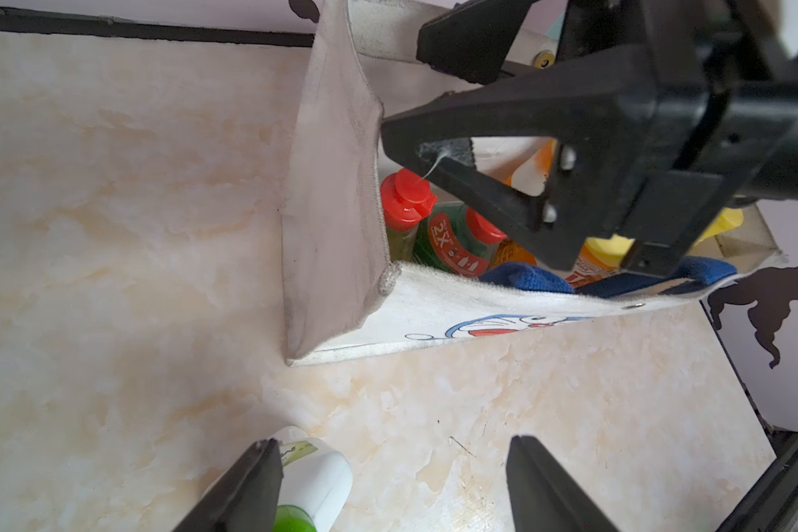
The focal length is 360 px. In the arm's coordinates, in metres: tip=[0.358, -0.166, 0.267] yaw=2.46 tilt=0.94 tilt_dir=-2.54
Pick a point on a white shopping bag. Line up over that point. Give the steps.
White shopping bag: pixel (363, 305)
Spot straight below the gripper: (310, 442)
Offset right in the picture ≈ 0.006 m
Offset up in the picture ≈ 0.054 m
Picture right, in the arm's axes = (cos(yaw), sin(yaw)) = (cos(2.46), sin(2.46)) = (-0.777, 0.630)
Picture up, in the arm's axes = (-sin(yaw), cos(yaw)) = (-0.630, -0.777)
Move = offset right · picture right + offset up · picture up = 0.006 · (-0.777, 0.630) + 0.054 · (-0.630, -0.777) = (-0.039, -0.038) m
Target = tip + move = (0.358, -0.166) + (-0.039, -0.038) = (0.319, -0.204) m
Length of the move = √((-0.039)² + (-0.038)²) = 0.054 m
Lined up to begin with (within 0.02 m)? 0.054 ≥ 0.02, so no
